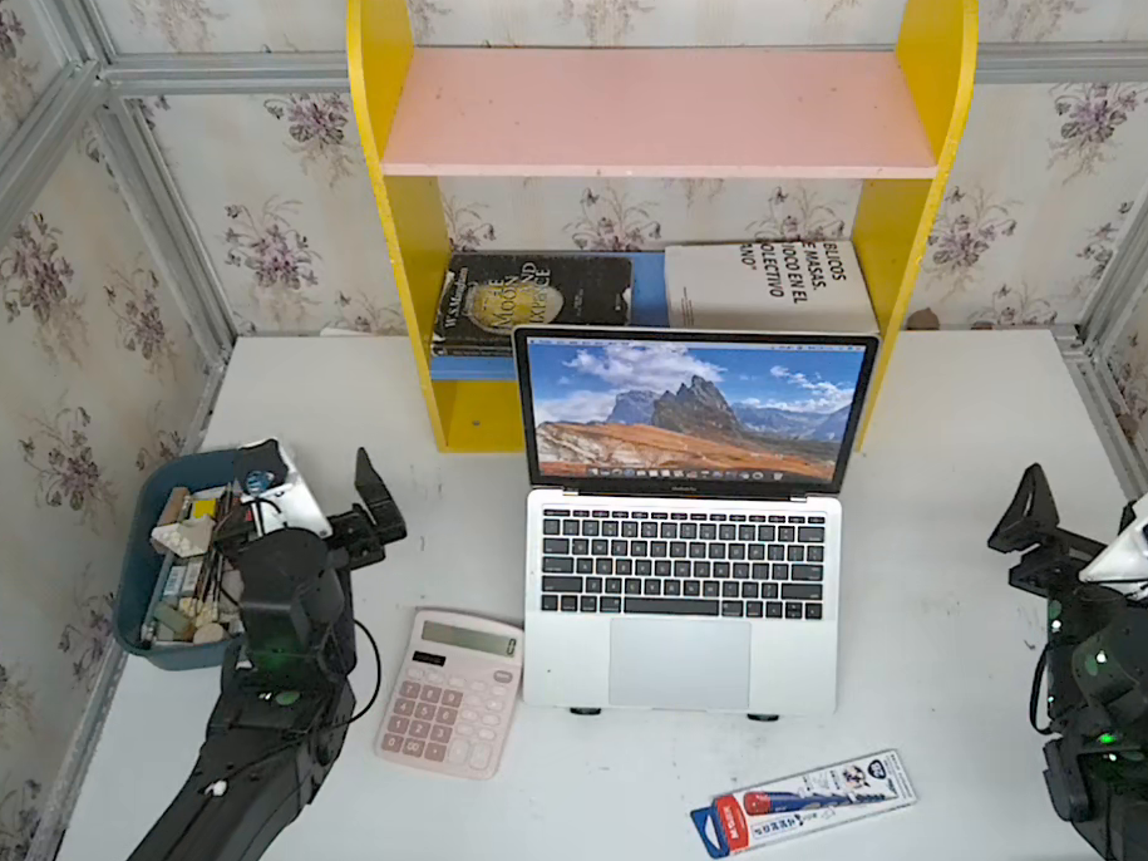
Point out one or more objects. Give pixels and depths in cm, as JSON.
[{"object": "blue red packaged tool", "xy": [832, 795], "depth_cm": 83.6}]
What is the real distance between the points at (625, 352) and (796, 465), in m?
0.211
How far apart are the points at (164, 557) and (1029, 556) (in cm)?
85.1
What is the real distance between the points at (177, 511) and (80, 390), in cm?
15.9
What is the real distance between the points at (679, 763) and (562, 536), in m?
0.241
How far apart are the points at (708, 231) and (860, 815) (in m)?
0.691
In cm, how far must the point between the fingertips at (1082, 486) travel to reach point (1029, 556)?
9.6
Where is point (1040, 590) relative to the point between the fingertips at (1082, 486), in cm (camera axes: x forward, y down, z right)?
-3.3, 8.3, -5.0
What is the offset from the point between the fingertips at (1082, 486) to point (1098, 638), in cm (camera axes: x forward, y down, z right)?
-15.4, 9.4, -6.5
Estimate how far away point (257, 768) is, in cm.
55.5
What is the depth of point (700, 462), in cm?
85.5
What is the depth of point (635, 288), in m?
1.072
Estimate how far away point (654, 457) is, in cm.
85.5
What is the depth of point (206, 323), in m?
1.213
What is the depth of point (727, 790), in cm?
84.6
